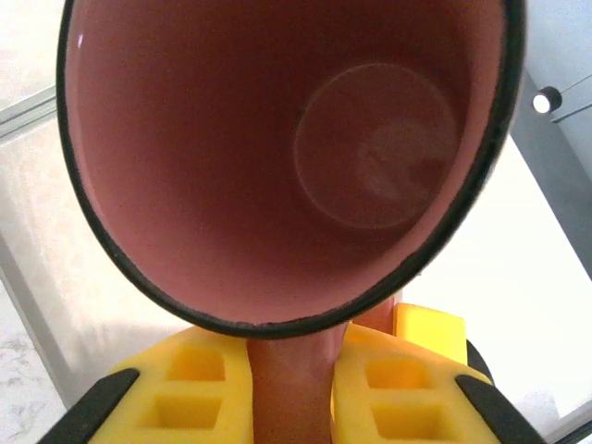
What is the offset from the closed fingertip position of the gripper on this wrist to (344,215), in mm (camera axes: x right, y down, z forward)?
(17, -31, 37)

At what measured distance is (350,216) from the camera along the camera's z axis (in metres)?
0.13

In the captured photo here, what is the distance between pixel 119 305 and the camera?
2.150 ft

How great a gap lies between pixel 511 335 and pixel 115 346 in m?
0.75

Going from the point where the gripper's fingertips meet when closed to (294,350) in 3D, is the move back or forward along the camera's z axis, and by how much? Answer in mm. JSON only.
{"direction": "back", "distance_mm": 29}

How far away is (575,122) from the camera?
104.62 inches

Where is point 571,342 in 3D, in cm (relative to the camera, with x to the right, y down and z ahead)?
(54.1, 24.0, 70.2)

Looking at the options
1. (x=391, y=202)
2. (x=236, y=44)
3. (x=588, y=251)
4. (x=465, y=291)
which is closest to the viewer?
(x=236, y=44)

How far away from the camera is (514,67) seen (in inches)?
1.75

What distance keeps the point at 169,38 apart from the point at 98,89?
24 mm

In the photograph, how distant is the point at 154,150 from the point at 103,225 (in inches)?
1.21

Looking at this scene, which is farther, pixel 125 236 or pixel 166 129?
pixel 166 129

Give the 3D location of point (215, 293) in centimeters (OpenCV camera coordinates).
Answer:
(-1.5, 1.4, 6.9)

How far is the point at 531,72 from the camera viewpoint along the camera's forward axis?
2.74 meters

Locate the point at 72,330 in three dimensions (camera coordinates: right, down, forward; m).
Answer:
(-0.401, 0.199, 0.647)

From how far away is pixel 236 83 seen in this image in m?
0.11

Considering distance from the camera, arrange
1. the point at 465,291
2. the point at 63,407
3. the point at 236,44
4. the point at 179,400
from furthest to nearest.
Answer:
the point at 465,291
the point at 63,407
the point at 236,44
the point at 179,400

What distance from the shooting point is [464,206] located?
0.05 m

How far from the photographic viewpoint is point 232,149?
0.12 m

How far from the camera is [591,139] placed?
2597 mm

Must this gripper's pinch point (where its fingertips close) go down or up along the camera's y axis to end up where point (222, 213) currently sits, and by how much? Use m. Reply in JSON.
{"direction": "up", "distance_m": 0.032}

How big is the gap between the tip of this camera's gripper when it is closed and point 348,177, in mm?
62

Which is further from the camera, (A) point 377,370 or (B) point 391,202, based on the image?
(B) point 391,202

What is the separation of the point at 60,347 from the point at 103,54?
731 mm

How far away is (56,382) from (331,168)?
2.233 ft

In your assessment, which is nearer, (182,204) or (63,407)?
(182,204)

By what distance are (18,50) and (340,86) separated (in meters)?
0.63
